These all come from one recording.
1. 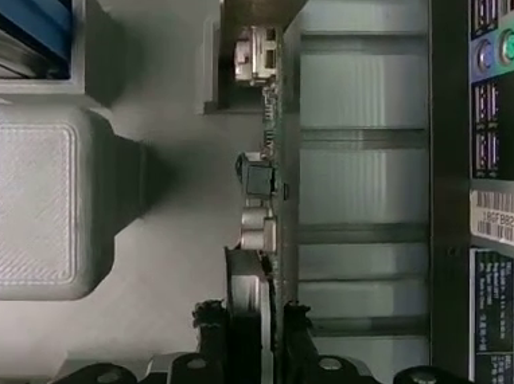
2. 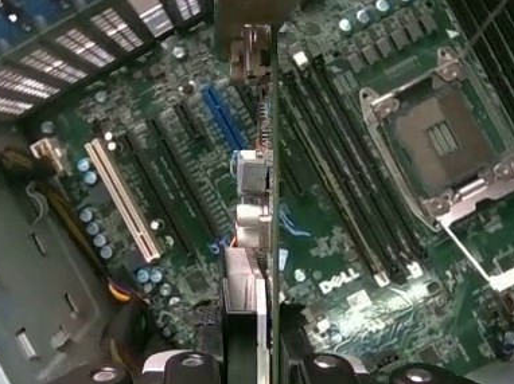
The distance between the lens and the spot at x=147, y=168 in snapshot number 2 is 336mm.
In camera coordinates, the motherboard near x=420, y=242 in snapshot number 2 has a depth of 348mm.
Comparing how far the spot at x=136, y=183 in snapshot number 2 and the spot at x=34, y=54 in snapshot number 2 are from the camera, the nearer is the spot at x=34, y=54 in snapshot number 2.
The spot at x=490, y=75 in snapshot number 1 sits 193mm from the camera.
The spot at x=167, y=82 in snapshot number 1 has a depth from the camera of 211mm.
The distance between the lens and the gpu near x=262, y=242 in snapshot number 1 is 145mm.
